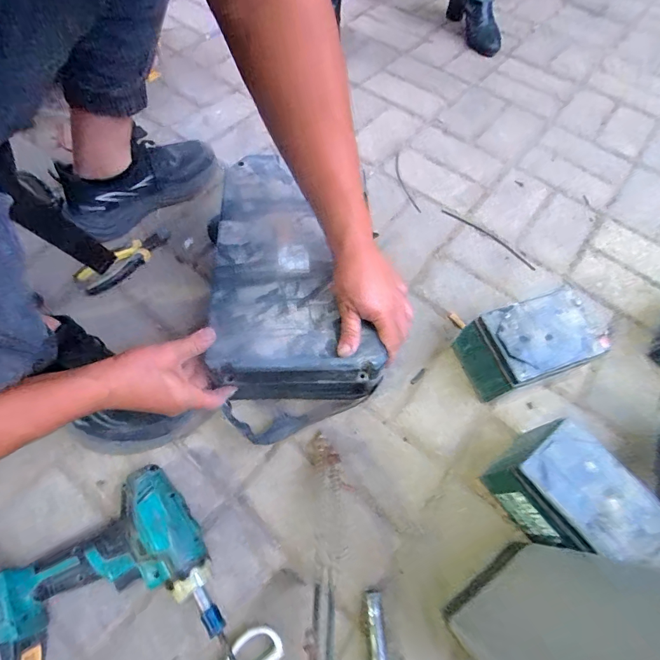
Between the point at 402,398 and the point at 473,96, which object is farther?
the point at 473,96

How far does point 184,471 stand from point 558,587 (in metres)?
0.41

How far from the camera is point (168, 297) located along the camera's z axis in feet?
1.85

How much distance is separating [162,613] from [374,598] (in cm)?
23.1

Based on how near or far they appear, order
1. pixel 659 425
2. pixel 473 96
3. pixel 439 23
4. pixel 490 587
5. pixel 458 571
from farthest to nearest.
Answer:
pixel 439 23 → pixel 473 96 → pixel 659 425 → pixel 458 571 → pixel 490 587

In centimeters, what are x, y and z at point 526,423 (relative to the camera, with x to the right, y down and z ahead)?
(27.6, 13.2, 50.5)

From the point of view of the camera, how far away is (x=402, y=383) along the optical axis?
517 millimetres

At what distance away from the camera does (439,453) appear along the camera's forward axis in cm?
48.2

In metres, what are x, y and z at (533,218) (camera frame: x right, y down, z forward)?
(0.385, -0.212, 0.683)

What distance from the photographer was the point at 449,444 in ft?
1.60

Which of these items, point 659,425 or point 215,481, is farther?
point 659,425

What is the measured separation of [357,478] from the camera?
46.5cm

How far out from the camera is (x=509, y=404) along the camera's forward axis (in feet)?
1.69

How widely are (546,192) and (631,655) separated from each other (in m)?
0.73

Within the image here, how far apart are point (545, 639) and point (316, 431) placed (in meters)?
0.29

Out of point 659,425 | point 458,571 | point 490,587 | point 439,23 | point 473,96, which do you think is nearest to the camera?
point 490,587

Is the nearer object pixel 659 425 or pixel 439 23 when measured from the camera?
pixel 659 425

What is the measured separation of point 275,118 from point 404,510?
1.495ft

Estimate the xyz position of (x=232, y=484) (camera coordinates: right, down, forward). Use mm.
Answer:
(-122, 194, 451)

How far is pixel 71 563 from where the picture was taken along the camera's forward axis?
0.37m

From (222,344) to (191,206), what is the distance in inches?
14.72

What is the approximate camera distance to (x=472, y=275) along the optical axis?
24.25 inches

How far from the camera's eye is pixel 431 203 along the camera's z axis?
0.69 meters
